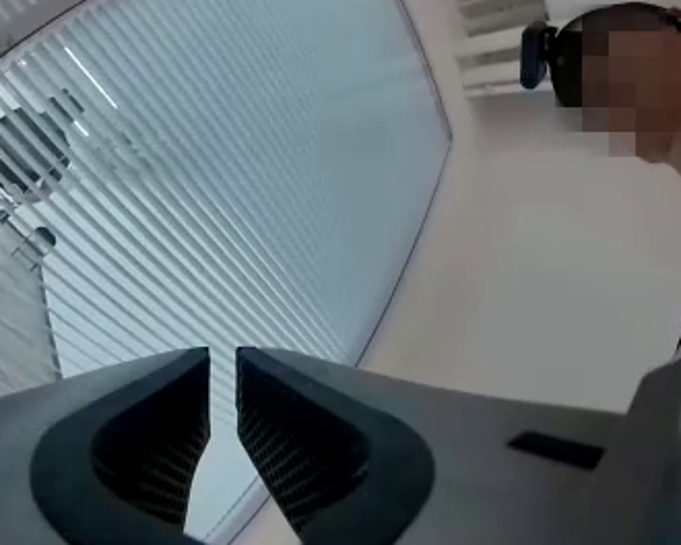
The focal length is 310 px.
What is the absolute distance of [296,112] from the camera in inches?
20.49

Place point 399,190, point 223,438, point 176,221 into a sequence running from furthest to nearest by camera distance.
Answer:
point 399,190 > point 223,438 > point 176,221

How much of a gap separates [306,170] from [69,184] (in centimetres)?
41.6

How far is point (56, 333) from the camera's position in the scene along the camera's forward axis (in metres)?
0.286

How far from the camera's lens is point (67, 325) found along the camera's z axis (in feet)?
0.964

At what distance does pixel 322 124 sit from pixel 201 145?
0.285 m

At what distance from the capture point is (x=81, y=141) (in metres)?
0.250

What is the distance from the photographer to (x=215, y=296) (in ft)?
1.553

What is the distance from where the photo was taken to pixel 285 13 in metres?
0.449

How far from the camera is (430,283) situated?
115.1cm

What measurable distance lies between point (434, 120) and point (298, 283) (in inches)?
30.86

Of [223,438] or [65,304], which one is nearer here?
[65,304]

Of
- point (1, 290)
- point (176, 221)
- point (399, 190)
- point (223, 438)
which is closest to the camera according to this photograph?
point (1, 290)

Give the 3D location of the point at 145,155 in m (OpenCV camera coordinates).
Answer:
(-0.242, -0.145, 0.322)

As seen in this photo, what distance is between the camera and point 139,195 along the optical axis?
330 mm

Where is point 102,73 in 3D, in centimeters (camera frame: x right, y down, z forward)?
(-27.0, -23.5, 24.3)

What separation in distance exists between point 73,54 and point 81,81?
0.036 m

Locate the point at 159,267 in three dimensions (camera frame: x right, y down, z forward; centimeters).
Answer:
(-24.3, 0.1, 38.2)

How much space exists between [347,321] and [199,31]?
692 mm

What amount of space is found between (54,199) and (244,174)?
0.286 metres

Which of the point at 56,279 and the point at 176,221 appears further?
the point at 176,221

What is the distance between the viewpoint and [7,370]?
0.792 ft
